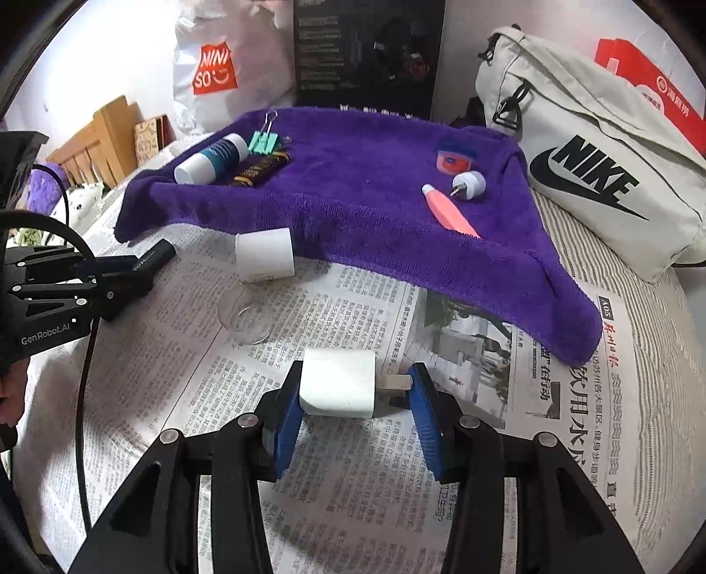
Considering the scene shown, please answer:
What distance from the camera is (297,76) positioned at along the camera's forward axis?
0.301m

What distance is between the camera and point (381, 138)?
0.271 meters

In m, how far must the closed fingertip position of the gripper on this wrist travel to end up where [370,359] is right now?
0.028

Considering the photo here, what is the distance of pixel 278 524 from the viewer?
0.078m

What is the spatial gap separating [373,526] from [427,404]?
57 mm

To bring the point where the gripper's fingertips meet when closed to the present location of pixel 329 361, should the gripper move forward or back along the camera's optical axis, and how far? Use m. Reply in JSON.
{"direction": "back", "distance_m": 0.023}

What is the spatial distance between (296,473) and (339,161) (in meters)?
0.259

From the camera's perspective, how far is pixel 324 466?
0.099 metres

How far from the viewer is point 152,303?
0.477ft

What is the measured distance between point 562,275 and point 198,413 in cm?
19.9

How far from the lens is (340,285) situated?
15.8 cm

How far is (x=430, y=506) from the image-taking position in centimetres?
8.6

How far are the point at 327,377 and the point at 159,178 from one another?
235 millimetres

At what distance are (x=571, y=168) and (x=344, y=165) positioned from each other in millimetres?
235

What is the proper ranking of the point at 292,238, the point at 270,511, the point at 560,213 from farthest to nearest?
1. the point at 560,213
2. the point at 292,238
3. the point at 270,511

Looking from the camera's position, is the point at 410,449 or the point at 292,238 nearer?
the point at 410,449

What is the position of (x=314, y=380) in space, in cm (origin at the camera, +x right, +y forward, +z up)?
(-1.8, 10.2, -3.1)

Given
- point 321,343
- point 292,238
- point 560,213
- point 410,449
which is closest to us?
point 410,449

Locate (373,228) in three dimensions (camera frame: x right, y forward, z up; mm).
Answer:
(7, 141, 38)

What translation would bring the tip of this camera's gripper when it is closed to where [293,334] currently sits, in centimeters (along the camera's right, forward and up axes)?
(-3.5, 0.9, 1.9)

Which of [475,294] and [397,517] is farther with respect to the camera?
[475,294]

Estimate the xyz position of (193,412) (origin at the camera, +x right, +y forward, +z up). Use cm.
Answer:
(-8.1, 10.8, -5.5)

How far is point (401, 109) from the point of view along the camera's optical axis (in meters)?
0.315

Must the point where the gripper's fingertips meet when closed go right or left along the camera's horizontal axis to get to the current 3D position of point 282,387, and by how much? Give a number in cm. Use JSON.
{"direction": "left", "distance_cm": 3.0}

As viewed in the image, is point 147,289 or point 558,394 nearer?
point 558,394

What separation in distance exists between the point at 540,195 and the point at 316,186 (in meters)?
0.251

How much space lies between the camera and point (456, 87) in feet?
1.053
